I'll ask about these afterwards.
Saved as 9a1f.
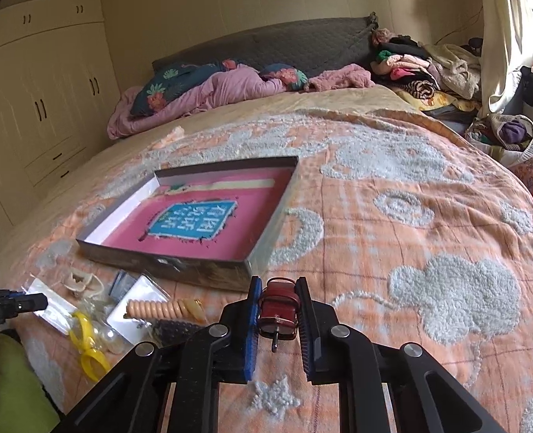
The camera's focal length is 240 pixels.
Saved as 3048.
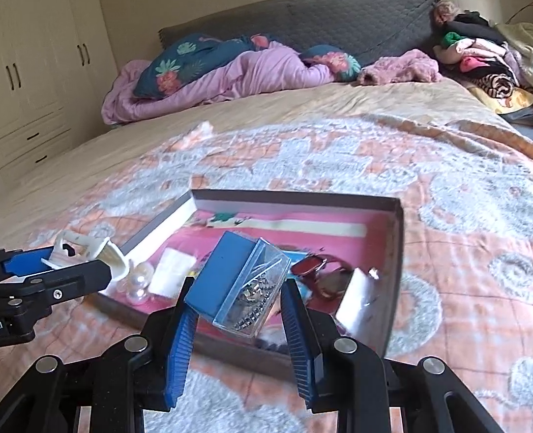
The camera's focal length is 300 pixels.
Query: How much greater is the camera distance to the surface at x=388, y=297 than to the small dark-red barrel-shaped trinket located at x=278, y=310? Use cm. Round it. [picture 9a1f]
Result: 8 cm
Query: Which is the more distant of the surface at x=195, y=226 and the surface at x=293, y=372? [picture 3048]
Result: the surface at x=195, y=226
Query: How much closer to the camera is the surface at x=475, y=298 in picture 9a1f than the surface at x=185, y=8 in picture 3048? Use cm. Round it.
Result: 189 cm
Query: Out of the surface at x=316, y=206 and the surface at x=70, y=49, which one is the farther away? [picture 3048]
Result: the surface at x=70, y=49
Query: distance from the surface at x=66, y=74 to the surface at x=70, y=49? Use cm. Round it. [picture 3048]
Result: 25 cm
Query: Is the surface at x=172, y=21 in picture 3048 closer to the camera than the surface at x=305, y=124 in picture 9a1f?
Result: no
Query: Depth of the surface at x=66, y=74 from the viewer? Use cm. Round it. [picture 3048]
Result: 198 cm
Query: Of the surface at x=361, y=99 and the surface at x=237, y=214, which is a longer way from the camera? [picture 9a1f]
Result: the surface at x=361, y=99
